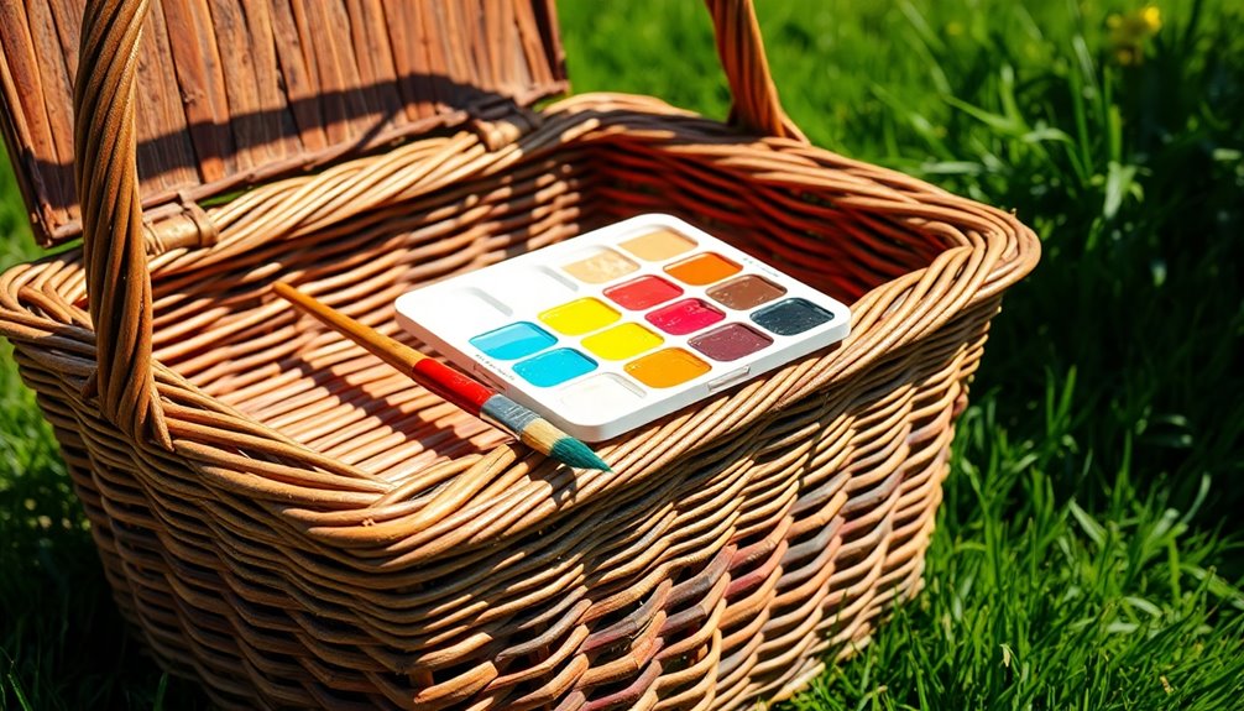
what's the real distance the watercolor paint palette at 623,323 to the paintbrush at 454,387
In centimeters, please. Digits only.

11.9

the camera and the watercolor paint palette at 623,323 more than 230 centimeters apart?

No.

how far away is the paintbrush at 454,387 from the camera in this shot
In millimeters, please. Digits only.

851

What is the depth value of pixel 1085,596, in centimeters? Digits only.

98.5

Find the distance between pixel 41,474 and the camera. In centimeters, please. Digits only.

110.7

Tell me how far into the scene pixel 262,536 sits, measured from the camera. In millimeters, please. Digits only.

793

